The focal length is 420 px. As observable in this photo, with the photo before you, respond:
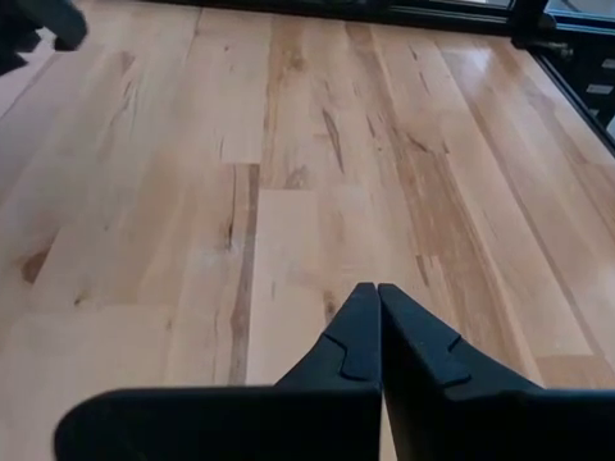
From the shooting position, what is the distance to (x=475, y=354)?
0.07m

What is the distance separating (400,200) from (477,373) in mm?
288

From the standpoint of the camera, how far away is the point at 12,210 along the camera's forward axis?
0.31 m

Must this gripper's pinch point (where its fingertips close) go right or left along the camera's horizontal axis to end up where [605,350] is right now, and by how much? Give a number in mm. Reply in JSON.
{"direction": "right", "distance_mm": 177}

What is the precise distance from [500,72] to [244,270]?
440mm

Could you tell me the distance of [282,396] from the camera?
0.118 feet

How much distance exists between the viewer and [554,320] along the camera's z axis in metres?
0.27

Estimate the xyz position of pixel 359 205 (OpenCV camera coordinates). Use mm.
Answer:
(42, -20, 333)

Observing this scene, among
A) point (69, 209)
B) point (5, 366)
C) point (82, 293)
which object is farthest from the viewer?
point (69, 209)

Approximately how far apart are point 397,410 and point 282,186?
0.898 feet

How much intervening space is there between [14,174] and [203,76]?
202 mm

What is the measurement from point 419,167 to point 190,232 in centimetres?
20.6

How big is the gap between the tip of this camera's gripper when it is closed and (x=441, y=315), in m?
0.18

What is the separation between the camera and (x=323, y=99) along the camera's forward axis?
43.7 centimetres

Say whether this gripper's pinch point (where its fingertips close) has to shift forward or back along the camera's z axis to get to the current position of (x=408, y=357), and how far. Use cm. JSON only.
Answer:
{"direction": "back", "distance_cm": 3.7}

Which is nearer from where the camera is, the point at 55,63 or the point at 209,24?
the point at 55,63

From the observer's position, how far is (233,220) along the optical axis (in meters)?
0.31

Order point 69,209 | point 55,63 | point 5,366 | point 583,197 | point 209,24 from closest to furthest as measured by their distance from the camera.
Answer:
point 5,366 < point 69,209 < point 583,197 < point 55,63 < point 209,24

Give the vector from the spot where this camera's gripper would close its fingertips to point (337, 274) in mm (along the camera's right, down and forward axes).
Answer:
(1, 10, 177)

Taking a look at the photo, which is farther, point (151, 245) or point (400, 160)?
point (400, 160)

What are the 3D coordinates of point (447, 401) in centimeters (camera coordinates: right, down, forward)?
(1.9, 2.3, 5.5)

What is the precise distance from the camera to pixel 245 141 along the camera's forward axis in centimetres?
37.8

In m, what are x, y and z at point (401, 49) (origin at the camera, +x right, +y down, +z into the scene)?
(0.124, -0.238, 0.537)

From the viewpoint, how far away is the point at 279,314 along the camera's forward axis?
0.859 feet

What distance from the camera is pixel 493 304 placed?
27.6cm

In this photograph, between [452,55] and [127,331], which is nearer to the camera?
[127,331]

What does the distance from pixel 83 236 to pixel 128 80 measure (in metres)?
0.21
